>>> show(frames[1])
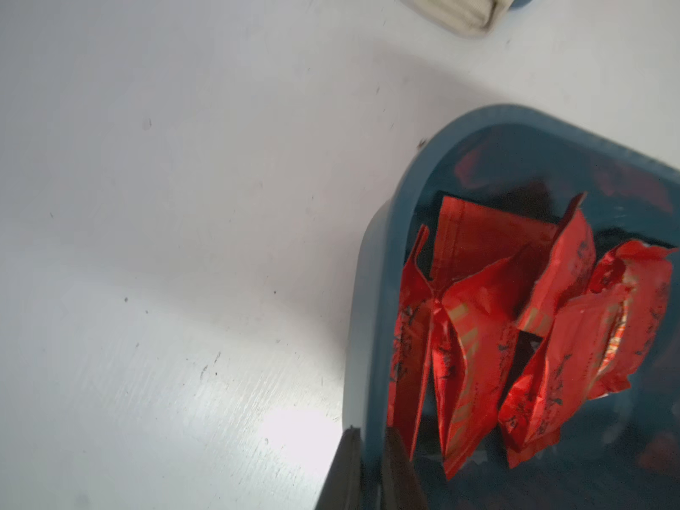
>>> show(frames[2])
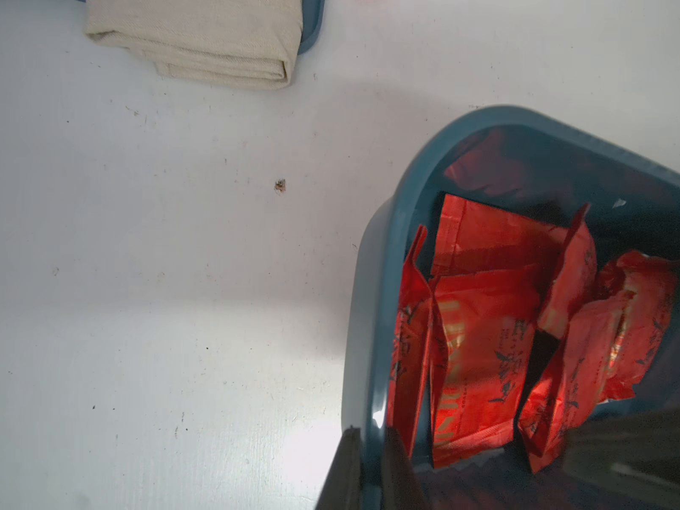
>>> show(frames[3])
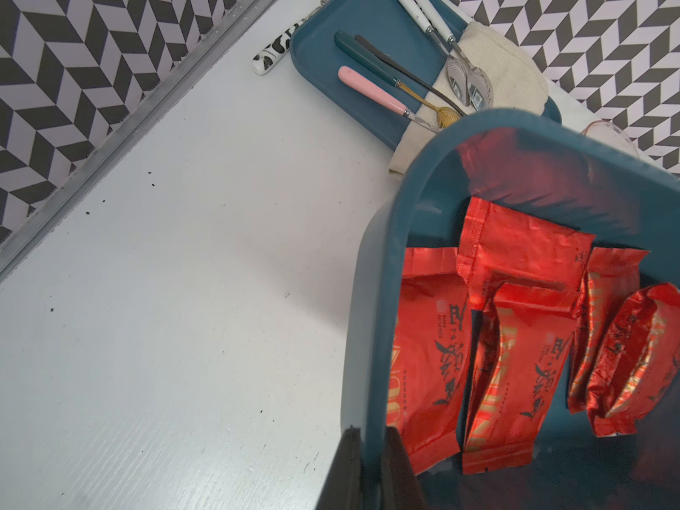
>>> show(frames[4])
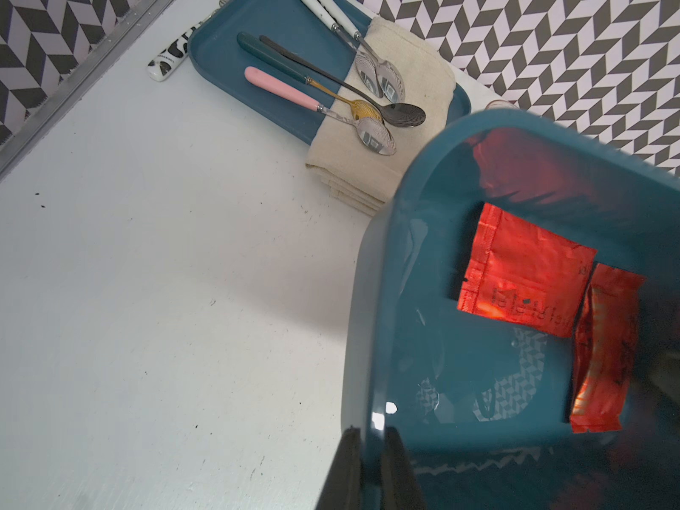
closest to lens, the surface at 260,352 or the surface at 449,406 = surface at 449,406
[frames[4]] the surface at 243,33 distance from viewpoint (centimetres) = 35.3
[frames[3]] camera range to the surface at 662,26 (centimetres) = 35.1
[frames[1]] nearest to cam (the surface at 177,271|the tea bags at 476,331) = tea bags at 476,331
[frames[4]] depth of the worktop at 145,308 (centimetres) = 25.4
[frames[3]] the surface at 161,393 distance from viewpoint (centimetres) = 24.1
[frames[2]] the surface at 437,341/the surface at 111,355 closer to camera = surface at 437,341
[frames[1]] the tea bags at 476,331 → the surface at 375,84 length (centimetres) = 16.0
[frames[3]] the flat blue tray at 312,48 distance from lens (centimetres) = 35.3
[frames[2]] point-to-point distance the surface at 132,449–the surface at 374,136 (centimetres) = 30.7
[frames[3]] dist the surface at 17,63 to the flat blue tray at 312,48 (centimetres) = 26.5
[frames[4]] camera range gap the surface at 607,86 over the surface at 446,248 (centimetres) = 28.2
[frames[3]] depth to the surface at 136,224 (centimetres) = 27.4
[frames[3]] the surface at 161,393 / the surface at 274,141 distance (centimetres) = 25.3
